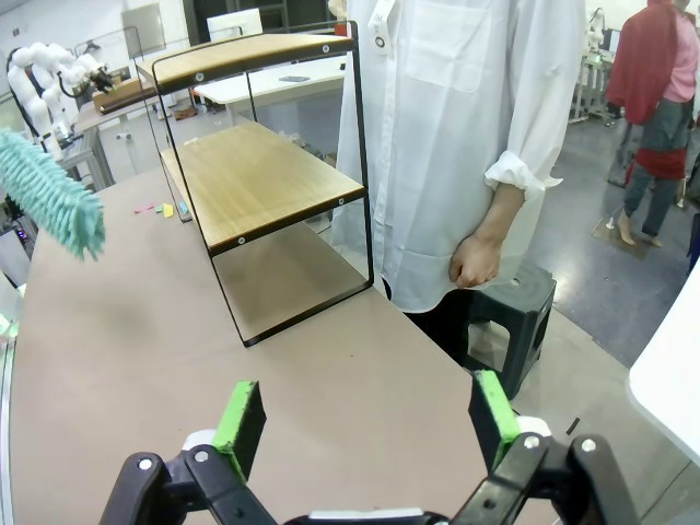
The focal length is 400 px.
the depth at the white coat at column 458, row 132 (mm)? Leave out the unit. 557
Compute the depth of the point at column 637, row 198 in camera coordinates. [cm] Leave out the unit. 185.2
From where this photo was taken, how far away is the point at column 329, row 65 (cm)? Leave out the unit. 212.1
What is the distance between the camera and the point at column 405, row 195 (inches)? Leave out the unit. 26.6
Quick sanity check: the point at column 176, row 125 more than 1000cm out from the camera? No.
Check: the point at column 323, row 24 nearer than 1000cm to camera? Yes.
